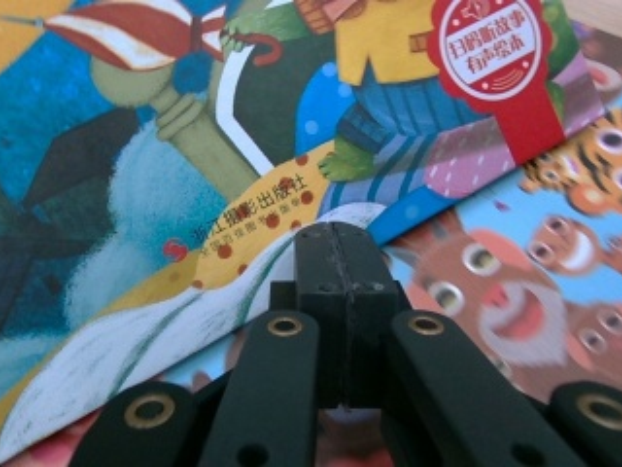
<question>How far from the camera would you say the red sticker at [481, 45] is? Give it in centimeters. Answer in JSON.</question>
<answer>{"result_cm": 12.1}</answer>
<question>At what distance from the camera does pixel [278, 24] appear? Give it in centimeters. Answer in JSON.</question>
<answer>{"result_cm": 11.3}</answer>
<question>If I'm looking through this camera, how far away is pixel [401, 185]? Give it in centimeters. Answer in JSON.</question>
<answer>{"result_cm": 12.0}</answer>
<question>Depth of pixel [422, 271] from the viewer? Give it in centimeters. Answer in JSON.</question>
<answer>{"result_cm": 11.3}</answer>
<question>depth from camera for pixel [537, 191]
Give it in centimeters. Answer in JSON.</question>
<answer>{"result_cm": 12.2}</answer>
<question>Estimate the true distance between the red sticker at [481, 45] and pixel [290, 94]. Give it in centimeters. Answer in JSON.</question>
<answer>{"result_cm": 5.6}</answer>
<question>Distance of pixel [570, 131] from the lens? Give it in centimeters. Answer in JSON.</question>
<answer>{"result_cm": 12.9}</answer>
